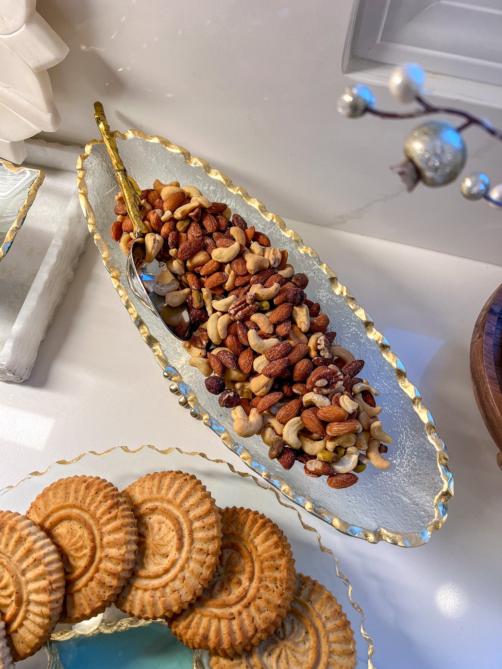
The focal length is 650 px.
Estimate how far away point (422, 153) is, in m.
0.232
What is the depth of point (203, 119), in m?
0.504
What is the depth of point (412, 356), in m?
0.532
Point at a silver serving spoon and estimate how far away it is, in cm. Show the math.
Location: (136, 251)
Edges: (94, 102), (176, 337)
Span in the image = sqrt((176 - 94)^2 + (337 - 102)^2) = 249 px
Real span ≈ 17.2 cm
Distance = focal length * real span / span in the image = 650 * 17.2 / 249 = 44.9 cm
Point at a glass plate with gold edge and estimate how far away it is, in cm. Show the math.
Location: (401, 415)
Edges: (97, 140), (435, 528)
Span in the image = sqrt((435 - 97)^2 + (528 - 140)^2) = 515 px
Real span ≈ 36.1 cm
Distance = focal length * real span / span in the image = 650 * 36.1 / 515 = 45.6 cm
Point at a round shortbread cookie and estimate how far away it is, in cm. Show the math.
Location: (242, 588)
Edges: (213, 651), (272, 522)
Span in the image = sqrt((272 - 213)^2 + (651 - 522)^2) = 142 px
Real span ≈ 8.5 cm
Distance = focal length * real span / span in the image = 650 * 8.5 / 142 = 38.9 cm
